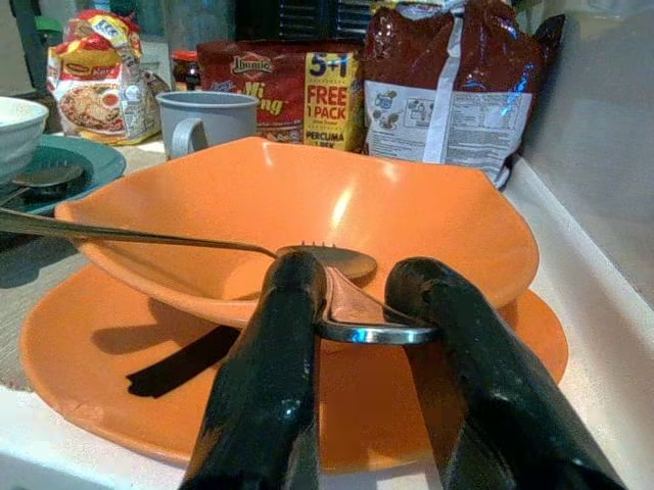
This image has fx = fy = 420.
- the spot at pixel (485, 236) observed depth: 185 millimeters
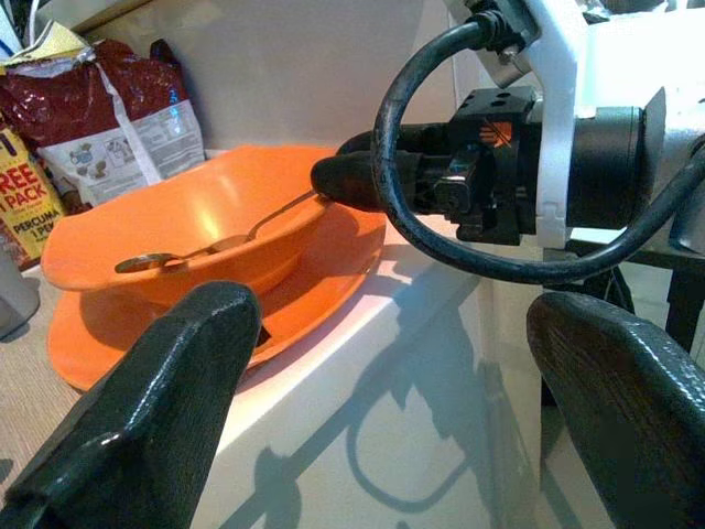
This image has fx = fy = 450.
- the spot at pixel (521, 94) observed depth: 165 millimeters
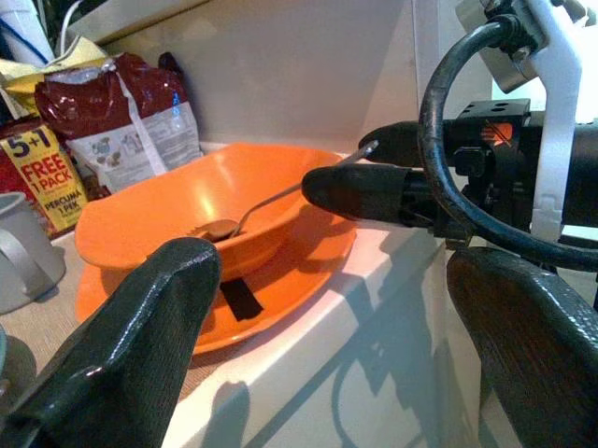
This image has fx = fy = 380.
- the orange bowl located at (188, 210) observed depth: 341 millimeters
